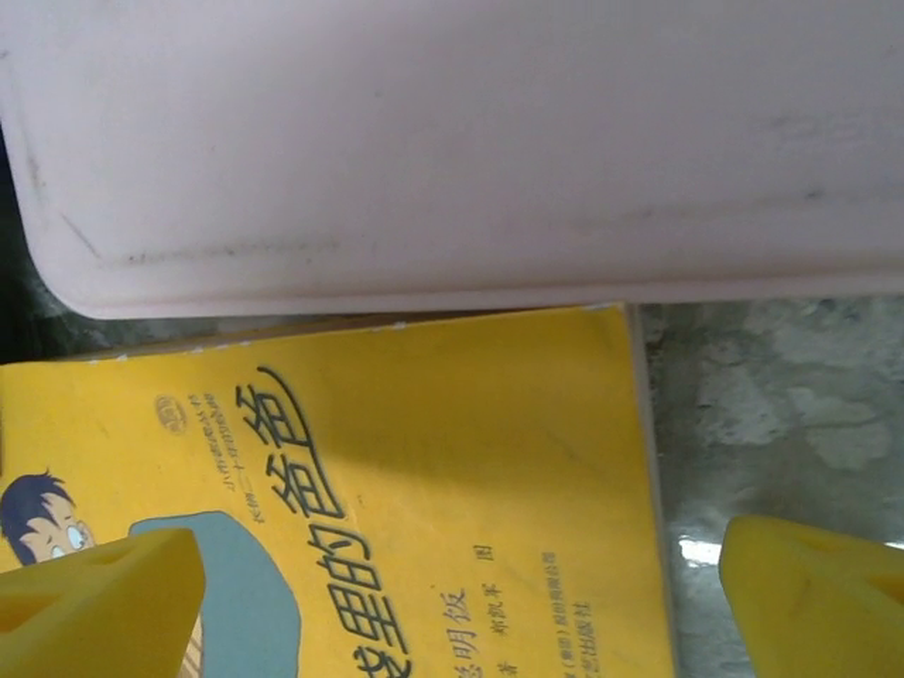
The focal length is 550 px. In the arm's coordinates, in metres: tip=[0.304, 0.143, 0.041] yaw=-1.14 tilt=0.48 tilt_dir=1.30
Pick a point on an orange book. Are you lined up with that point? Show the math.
Orange book: at (466, 424)
Going straight down, the gripper lands at: (474, 530)
Gap right in the picture ≈ -0.001 m
Gap up in the picture ≈ 0.020 m
Picture right, in the arm's axes = (cos(yaw), sin(yaw)) = (cos(-1.14), sin(-1.14)) = (0.418, -0.909)
Picture up, in the arm's axes = (-sin(yaw), cos(yaw)) = (0.909, 0.418)
Move = gap right × picture right + gap up × picture up = -0.001 × (0.418, -0.909) + 0.020 × (0.909, 0.418) = (0.018, 0.009) m
New position = tip + move = (0.304, 0.143) + (0.018, 0.009) = (0.322, 0.152) m
Distance to move = √(0.018² + 0.009²) = 0.02012 m
Lined up (within 0.02 m)? 0.02012 ≥ 0.02, so no
